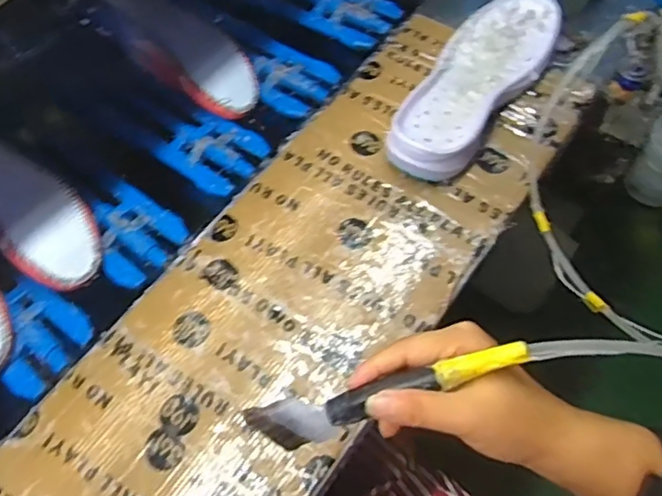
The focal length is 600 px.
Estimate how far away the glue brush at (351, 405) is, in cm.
35.0
